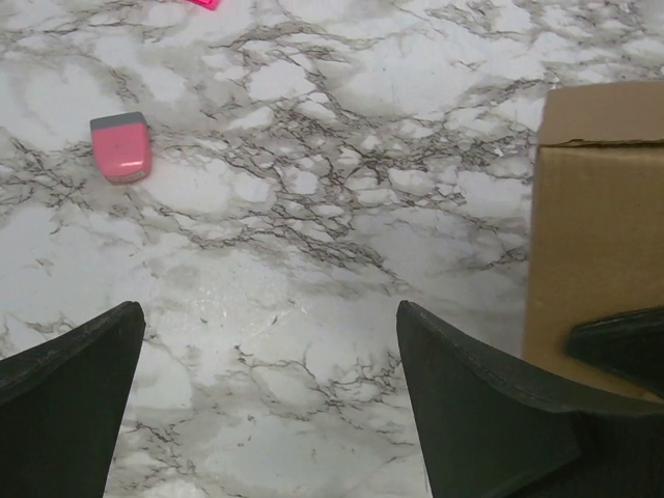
From fingertips to the pink eraser at (119, 132), what's the distance?
[a] 28 cm [b] 13 cm
[a]
Would a 4 cm advance of the TCP along its approach vector fall short of the box at (627, 134)?
[a] Yes [b] No
[a]
How far sideways must you move the gripper to be aligned with the box at (627, 134)?
[a] right 13 cm [b] left 13 cm
[a]
